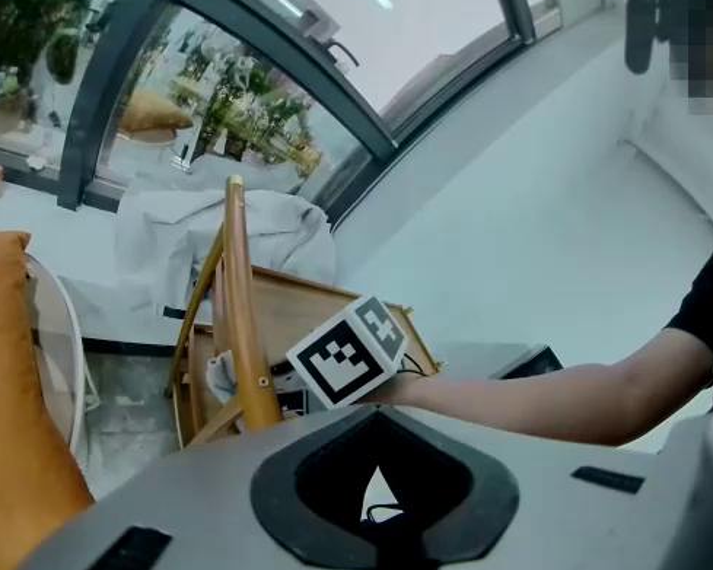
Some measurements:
If you measured from the camera, would the spot at (340, 217) or the spot at (317, 187) be closer? Answer in JSON.
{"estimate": "spot at (340, 217)"}
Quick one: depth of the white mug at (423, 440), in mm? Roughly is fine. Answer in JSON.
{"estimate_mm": null}
Point to a post, then give the depth in mm. Answer in JSON.
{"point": [245, 311], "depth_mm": 183}
